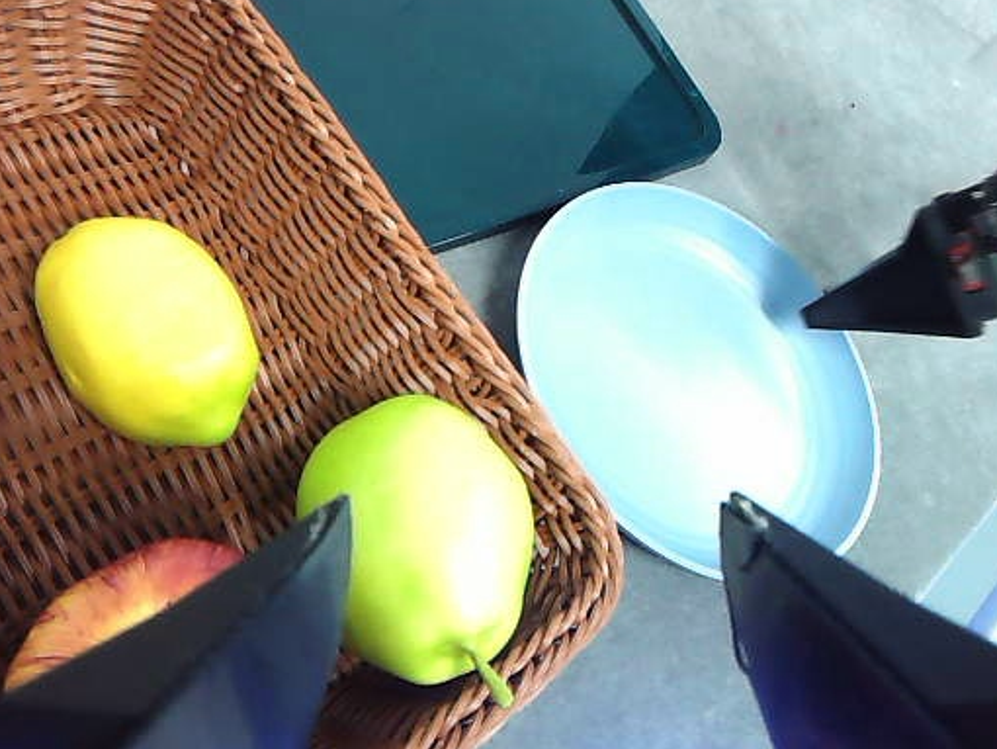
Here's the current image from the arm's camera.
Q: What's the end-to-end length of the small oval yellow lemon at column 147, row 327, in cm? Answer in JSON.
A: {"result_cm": 7.7}
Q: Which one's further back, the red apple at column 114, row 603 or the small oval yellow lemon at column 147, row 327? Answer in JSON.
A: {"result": "small oval yellow lemon"}
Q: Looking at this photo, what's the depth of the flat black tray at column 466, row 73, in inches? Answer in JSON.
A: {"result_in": 17.6}
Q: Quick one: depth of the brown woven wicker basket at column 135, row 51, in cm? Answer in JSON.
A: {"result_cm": 33.7}
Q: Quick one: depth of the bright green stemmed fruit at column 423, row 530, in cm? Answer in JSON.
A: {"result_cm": 24.7}
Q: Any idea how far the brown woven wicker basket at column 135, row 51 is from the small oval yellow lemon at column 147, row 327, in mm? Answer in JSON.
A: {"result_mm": 140}
